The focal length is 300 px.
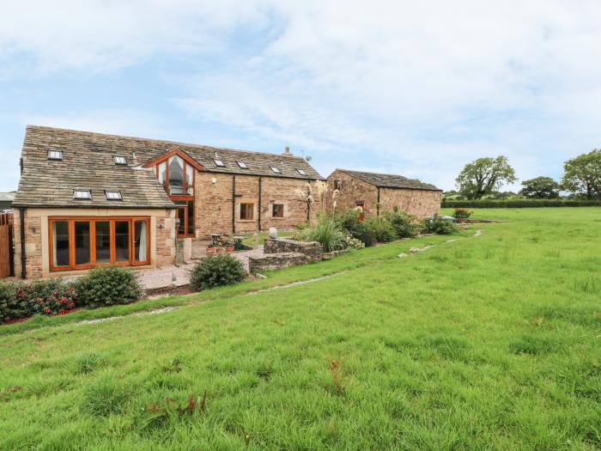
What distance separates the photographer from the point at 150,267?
13648 millimetres

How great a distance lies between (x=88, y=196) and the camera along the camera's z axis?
510 inches

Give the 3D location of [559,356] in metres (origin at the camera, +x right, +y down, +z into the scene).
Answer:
(3.03, 1.53, 3.49)

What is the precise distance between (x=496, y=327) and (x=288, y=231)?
815 inches

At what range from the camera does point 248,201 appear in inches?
942

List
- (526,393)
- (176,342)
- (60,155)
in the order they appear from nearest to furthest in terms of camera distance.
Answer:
1. (526,393)
2. (176,342)
3. (60,155)

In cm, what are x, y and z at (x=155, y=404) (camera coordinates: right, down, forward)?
(-138, 170, 284)

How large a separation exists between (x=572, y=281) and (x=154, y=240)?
48.3ft

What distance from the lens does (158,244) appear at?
46.0ft

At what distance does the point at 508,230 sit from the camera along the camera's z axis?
1759cm

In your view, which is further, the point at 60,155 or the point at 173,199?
the point at 173,199

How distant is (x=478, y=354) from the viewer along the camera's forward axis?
11.9 ft

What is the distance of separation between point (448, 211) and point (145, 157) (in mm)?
35574

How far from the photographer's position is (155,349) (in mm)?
4449

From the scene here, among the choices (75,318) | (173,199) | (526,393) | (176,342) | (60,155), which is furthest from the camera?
(173,199)

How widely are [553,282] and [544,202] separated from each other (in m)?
47.7

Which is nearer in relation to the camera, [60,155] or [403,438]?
[403,438]

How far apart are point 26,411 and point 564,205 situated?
5756 centimetres

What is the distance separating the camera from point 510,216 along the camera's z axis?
30.3 meters

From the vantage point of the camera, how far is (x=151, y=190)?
48.7ft

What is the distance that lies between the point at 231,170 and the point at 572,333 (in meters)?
22.2

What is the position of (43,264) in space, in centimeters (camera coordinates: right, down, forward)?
(-1023, 154, 1186)

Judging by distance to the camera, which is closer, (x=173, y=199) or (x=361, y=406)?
(x=361, y=406)
